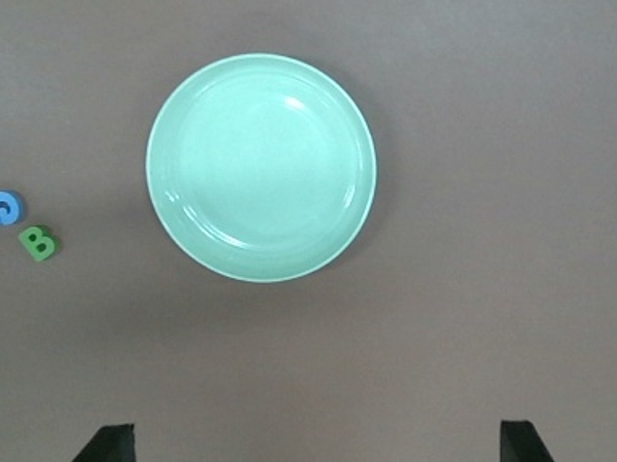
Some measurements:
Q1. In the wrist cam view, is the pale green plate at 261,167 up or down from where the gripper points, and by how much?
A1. up by 5.1 cm

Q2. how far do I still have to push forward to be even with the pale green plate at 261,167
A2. 40.1 cm

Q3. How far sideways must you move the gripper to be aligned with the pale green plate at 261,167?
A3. left by 7.3 cm

